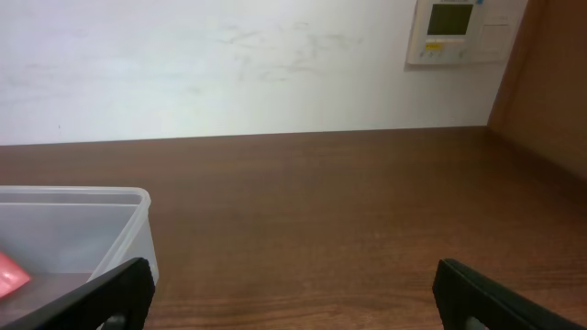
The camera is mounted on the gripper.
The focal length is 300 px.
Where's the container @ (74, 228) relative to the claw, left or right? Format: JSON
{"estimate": "left"}
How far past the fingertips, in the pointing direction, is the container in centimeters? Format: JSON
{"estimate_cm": 15.6}
